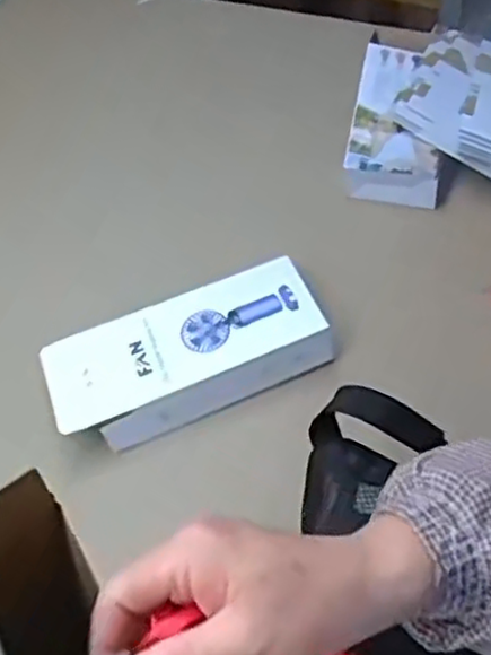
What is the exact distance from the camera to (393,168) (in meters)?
0.802

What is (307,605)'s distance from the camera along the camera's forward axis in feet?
1.067

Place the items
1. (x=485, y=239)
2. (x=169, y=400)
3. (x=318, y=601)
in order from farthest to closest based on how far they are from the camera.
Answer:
1. (x=485, y=239)
2. (x=169, y=400)
3. (x=318, y=601)

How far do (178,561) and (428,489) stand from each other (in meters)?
0.125

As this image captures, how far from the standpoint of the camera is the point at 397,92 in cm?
83.1

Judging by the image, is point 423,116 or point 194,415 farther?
point 423,116

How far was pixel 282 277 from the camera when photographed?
0.743m

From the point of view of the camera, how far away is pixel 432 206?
820 mm

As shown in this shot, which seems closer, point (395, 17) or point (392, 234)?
point (392, 234)

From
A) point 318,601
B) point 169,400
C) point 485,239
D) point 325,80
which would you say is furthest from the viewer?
point 325,80

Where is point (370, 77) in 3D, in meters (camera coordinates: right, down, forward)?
(0.140, -0.279, 0.838)

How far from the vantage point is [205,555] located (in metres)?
0.327

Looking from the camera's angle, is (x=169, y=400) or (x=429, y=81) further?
(x=429, y=81)

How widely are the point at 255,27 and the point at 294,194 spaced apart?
11.80 inches

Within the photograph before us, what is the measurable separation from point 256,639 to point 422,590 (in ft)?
0.247

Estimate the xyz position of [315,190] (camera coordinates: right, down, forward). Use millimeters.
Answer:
(82, -161, 894)

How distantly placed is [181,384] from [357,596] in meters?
0.388

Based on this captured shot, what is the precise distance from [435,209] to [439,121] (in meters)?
0.093

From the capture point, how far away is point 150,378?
0.705 meters

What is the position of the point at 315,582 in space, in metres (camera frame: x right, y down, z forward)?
(0.028, 0.101, 0.327)

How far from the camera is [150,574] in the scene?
33.0cm

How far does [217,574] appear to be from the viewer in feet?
1.070

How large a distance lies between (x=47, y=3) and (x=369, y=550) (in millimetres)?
1021
